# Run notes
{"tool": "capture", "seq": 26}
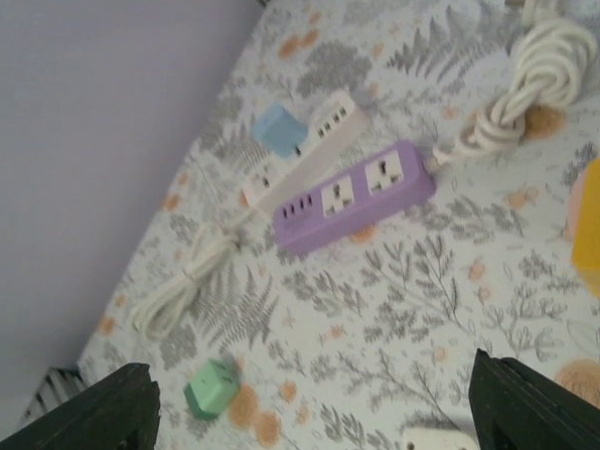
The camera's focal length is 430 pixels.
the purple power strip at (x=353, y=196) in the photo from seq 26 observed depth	38.9 cm
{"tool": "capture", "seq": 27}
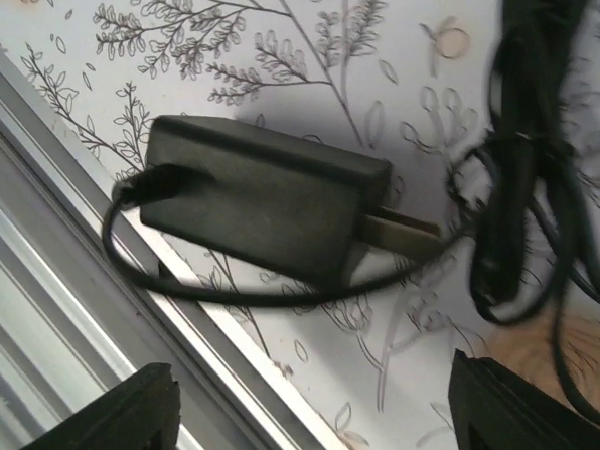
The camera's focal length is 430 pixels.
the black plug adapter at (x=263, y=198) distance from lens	8.9 cm
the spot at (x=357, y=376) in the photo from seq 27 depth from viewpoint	12.5 cm
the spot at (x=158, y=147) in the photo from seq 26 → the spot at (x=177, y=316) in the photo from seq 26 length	32.3 cm
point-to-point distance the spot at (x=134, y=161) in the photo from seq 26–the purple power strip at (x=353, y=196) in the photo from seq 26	45.0 cm
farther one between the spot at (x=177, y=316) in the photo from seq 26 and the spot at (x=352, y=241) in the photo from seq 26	the spot at (x=177, y=316) in the photo from seq 26
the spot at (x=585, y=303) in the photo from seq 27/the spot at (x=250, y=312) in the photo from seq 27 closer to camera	the spot at (x=585, y=303) in the photo from seq 27
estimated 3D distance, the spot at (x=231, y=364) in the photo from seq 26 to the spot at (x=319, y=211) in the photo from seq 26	18.4 cm
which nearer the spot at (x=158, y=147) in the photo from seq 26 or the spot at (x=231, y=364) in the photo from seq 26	the spot at (x=231, y=364) in the photo from seq 26
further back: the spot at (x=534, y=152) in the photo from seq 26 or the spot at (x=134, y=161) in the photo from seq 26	the spot at (x=134, y=161) in the photo from seq 26
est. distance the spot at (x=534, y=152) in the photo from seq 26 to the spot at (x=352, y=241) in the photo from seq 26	17.0 cm
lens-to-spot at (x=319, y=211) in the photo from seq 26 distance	41.0 cm
